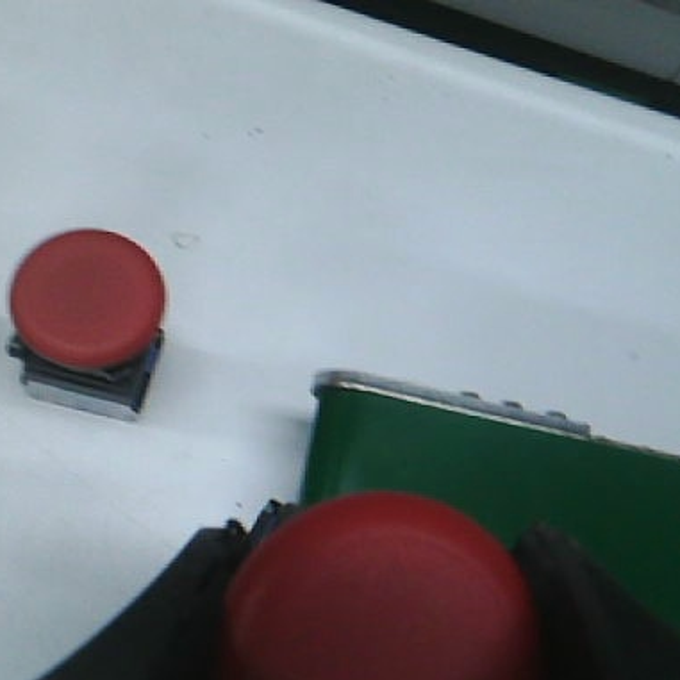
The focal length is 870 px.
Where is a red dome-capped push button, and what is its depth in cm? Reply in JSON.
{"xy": [379, 668], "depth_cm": 9.9}
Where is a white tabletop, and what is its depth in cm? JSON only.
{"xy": [522, 231], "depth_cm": 35.2}
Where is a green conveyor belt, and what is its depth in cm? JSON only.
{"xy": [664, 572], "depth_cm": 25.3}
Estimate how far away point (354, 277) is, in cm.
32.8
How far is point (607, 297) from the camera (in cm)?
35.5
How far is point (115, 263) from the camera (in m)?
0.229
